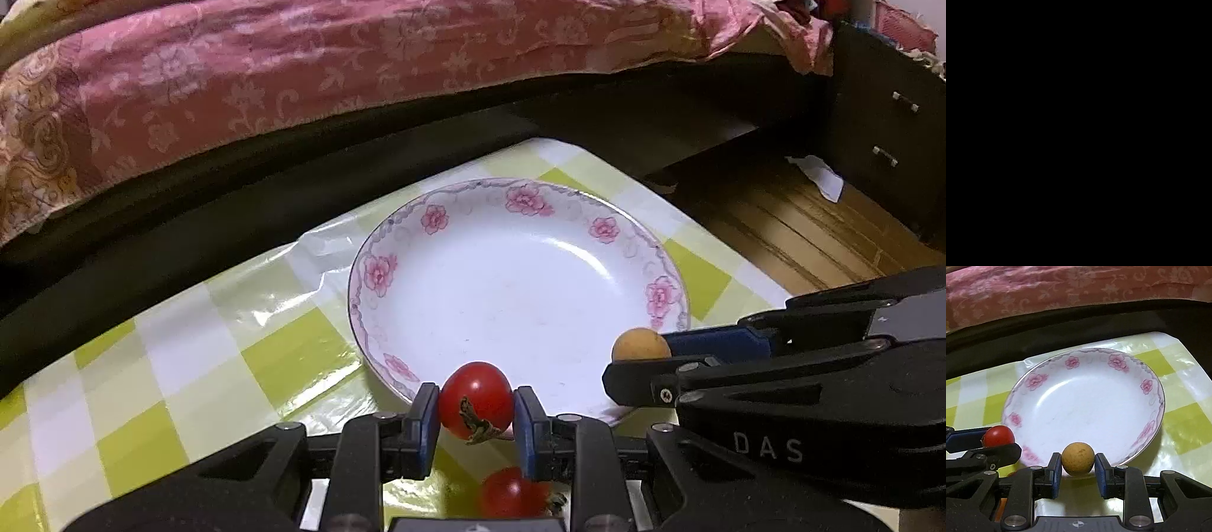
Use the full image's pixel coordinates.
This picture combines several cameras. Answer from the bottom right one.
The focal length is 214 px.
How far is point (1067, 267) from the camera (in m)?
0.263
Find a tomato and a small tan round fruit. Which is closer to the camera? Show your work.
Tomato: at (999, 436), depth ≈ 16.7 cm
Small tan round fruit: at (1078, 458), depth ≈ 13.6 cm
Compare the depths: 13.6 < 16.7
Closer: small tan round fruit
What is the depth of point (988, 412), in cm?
28.4
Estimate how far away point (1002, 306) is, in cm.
29.0
